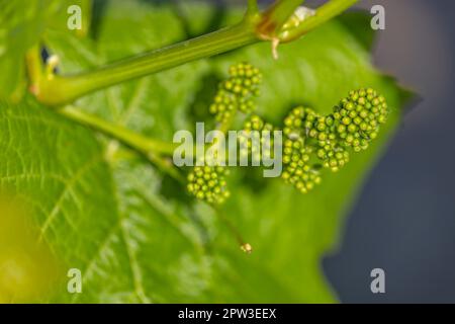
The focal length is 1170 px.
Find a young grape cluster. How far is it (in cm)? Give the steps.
Location: (297, 134)
Edges: (190, 172), (386, 117)
Apparent span = sqrt((386 - 190)^2 + (172 - 117)^2) = 204 px
Physical span ≈ 5.3 cm
Distance = focal length * physical span / apparent span = 1170 * 5.3 / 204 = 30.4 cm
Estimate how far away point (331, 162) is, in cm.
29.7
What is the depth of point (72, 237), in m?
0.33
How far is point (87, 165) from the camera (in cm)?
35.1
